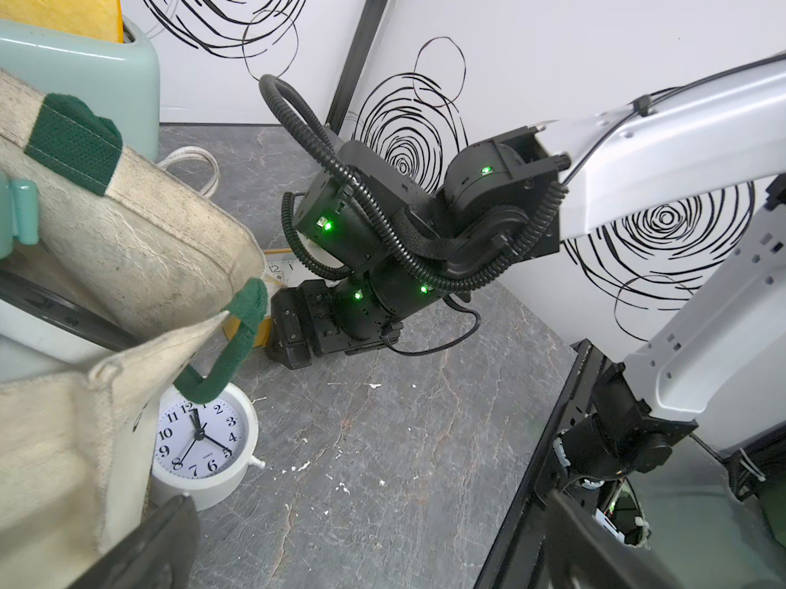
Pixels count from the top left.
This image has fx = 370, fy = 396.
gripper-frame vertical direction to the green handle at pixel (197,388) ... Down
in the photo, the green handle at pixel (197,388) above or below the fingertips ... Above
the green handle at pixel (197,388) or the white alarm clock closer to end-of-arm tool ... The green handle
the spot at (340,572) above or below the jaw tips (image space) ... Below
